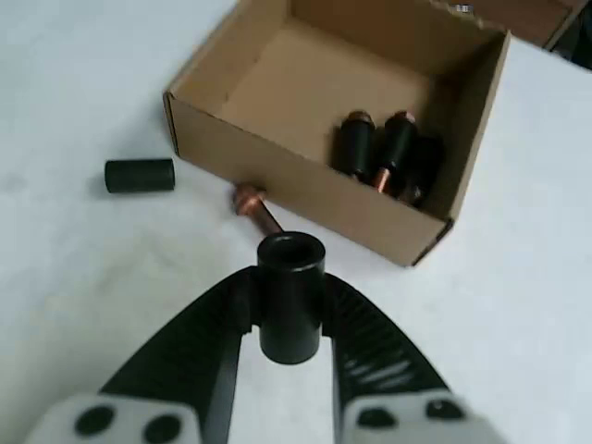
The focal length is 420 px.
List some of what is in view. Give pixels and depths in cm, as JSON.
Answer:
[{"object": "upright sleeve", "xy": [291, 325], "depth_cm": 12.9}, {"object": "spare sleeve", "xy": [139, 176], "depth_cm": 22.6}, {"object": "cardboard box", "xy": [277, 157], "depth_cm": 21.0}]

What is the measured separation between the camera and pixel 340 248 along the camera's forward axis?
0.782ft

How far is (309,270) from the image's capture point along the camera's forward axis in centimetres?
12.1

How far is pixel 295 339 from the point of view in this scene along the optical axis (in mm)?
132

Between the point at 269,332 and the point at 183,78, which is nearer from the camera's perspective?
the point at 269,332

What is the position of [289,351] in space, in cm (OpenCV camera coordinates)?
(-0.5, 4.2, 13.4)

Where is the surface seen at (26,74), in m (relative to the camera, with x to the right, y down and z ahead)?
(-0.176, -0.093, 0.263)

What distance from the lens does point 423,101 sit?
0.980 ft

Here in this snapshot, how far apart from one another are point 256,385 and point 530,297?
162 mm

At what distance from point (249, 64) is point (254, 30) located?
2.3 centimetres

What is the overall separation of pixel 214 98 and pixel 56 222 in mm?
113

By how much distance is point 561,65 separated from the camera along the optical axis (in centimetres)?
34.5

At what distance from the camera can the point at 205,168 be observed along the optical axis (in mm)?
248

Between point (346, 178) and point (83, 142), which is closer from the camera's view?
point (346, 178)

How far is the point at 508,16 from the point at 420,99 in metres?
0.832

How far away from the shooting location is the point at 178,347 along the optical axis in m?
0.097

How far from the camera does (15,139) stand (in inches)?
9.46

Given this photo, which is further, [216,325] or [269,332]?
[269,332]
